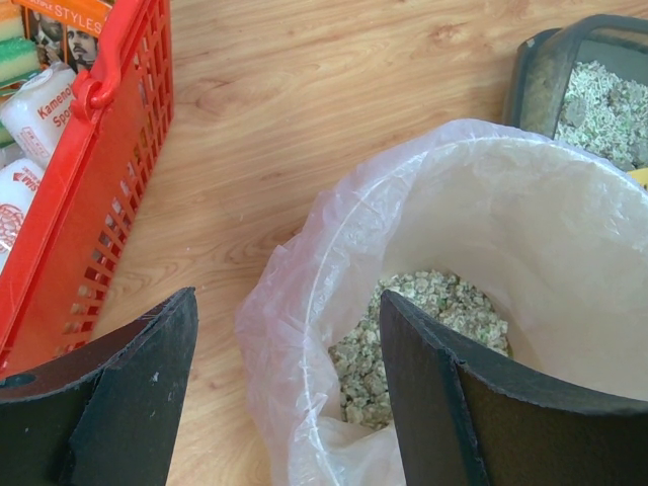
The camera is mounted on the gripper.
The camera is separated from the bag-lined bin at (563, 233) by 0.30 metres.
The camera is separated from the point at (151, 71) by 0.33 metres.
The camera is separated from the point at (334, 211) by 0.22 metres.
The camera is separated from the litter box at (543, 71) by 0.47 metres.
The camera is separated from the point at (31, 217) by 0.21 metres.
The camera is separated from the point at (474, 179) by 0.29 metres.
